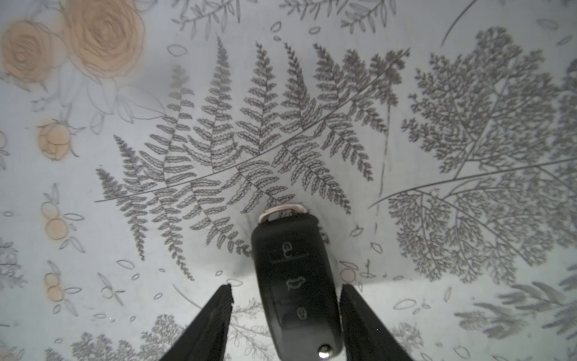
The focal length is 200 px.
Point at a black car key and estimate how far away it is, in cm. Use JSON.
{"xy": [289, 252], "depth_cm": 8.5}
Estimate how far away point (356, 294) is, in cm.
8.5
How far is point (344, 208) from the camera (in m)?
0.10
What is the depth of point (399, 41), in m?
0.09
